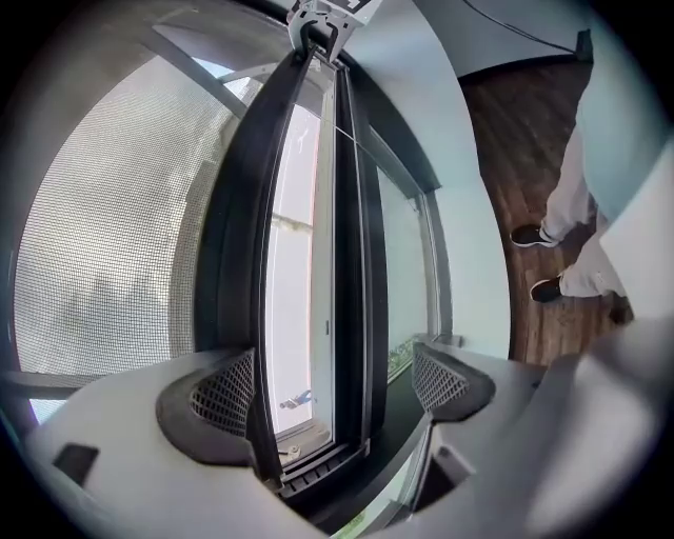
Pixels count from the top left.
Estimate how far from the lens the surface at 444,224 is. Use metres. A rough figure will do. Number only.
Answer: 0.78
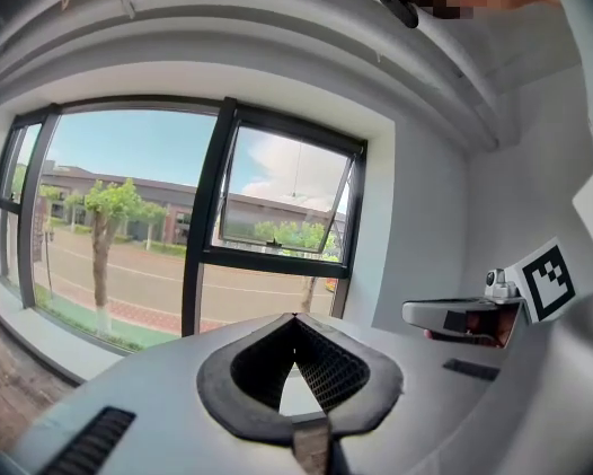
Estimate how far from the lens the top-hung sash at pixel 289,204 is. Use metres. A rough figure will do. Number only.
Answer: 1.15
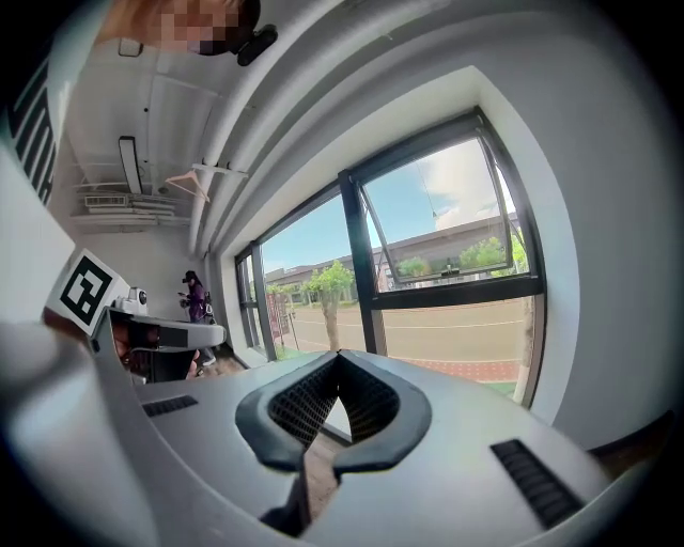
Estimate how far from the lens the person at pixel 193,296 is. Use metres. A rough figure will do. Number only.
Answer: 1.99
